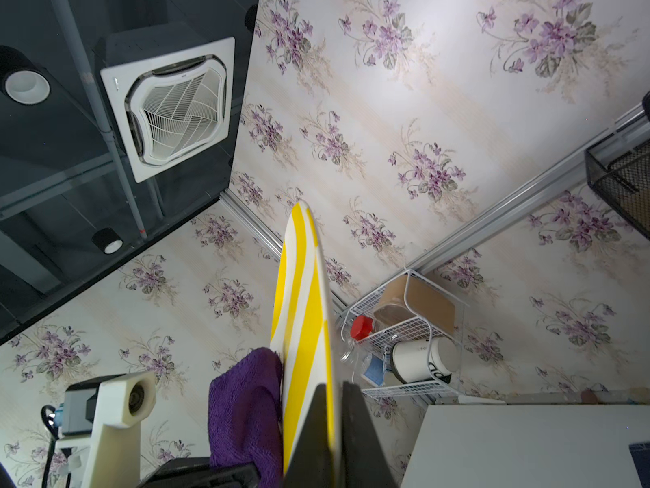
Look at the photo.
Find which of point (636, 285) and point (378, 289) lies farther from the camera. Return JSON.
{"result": "point (378, 289)"}
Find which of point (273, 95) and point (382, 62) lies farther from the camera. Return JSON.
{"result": "point (273, 95)"}
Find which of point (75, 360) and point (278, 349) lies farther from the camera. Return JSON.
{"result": "point (75, 360)"}
